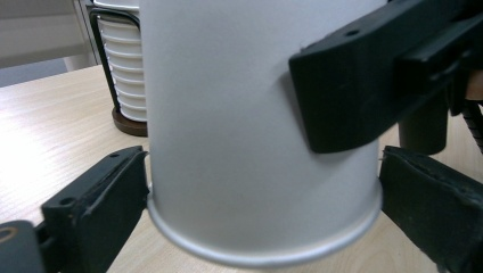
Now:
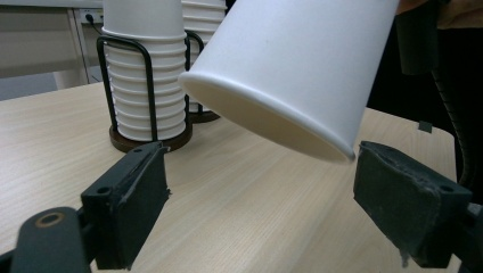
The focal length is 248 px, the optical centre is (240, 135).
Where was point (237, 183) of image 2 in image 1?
hidden
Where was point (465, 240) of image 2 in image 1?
on the gripper
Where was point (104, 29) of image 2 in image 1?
[96, 1]
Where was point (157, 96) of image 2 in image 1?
hidden
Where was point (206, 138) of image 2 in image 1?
hidden
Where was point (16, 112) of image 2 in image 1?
[21, 96]
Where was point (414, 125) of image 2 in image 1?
hidden
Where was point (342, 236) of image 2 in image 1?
hidden
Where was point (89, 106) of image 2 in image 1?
[93, 88]
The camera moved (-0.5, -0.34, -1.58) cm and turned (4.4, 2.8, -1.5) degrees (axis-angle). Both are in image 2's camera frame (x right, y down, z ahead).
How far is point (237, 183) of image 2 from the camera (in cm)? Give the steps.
Same point in image 1: hidden, so can't triangulate
Depth by eye ≈ 26.0 cm
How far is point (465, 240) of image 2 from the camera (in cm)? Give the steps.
Same point in image 1: it moves with the camera, so can't triangulate
Depth by eye ≈ 6.2 cm
